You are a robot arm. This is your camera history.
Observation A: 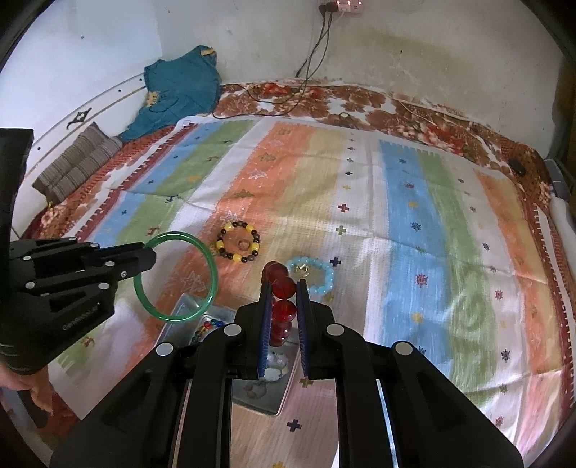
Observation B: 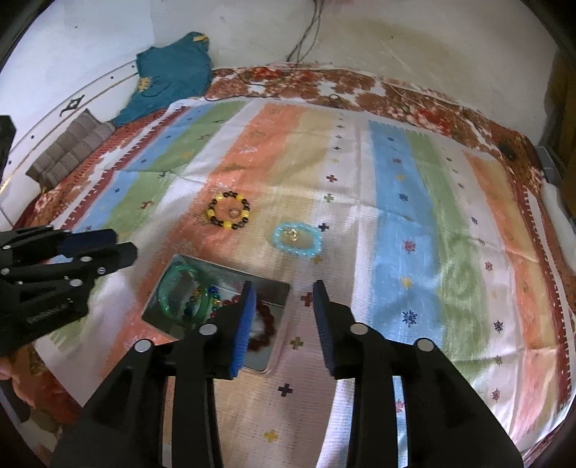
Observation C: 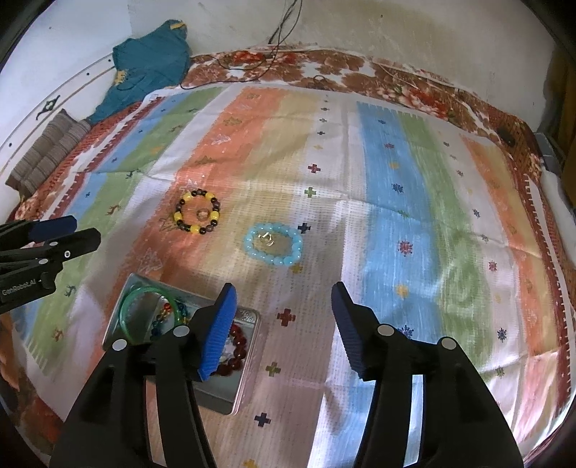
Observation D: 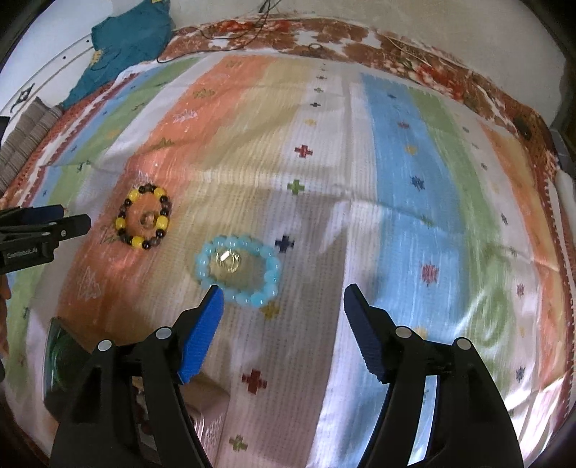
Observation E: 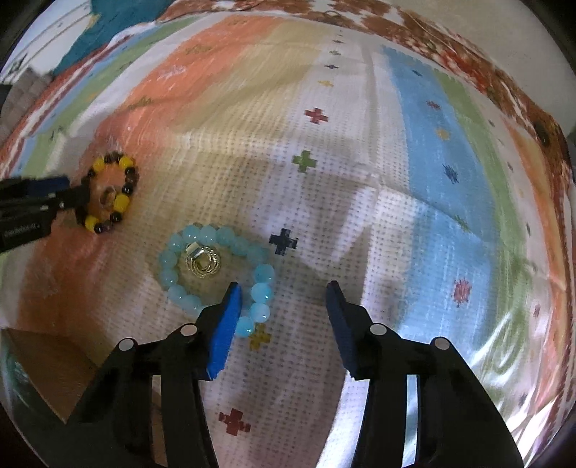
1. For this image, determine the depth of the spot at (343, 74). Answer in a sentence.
The camera is separated from the spot at (343, 74) by 20.1 cm.
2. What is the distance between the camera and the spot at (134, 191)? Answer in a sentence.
The distance between the lens and the spot at (134, 191) is 13.8 cm.
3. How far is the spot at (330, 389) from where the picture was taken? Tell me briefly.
The depth at the spot at (330, 389) is 9.9 cm.
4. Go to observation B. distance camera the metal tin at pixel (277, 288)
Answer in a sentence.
The distance from the camera to the metal tin at pixel (277, 288) is 21.7 cm.
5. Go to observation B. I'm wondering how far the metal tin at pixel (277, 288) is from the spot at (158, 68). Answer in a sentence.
As the crow flies, the spot at (158, 68) to the metal tin at pixel (277, 288) is 114.4 cm.
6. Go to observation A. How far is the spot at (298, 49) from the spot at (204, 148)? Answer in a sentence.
A string stretched from the spot at (298, 49) to the spot at (204, 148) would measure 62.4 cm.
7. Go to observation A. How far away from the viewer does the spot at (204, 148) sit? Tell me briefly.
The spot at (204, 148) sits 54.6 cm from the camera.
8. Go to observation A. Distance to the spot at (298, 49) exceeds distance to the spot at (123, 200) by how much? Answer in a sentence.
The depth of the spot at (298, 49) minus the depth of the spot at (123, 200) comes out to 26.0 cm.
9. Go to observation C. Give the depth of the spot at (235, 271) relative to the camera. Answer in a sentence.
From the lens, the spot at (235, 271) is about 25.4 cm away.
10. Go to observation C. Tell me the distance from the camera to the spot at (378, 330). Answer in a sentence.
The range from the camera to the spot at (378, 330) is 7.5 cm.
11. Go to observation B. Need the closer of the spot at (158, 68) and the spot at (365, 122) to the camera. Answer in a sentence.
Weighing the spot at (158, 68) against the spot at (365, 122) for camera distance, the nearer is the spot at (365, 122).
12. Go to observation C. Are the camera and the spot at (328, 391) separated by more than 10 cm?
yes
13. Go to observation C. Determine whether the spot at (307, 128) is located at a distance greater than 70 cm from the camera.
no
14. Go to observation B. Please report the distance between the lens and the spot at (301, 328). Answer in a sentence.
The distance from the camera to the spot at (301, 328) is 24.0 cm.
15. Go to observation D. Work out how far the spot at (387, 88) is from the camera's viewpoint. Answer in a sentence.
From the lens, the spot at (387, 88) is about 34.8 cm away.
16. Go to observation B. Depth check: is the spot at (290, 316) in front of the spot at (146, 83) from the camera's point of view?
yes
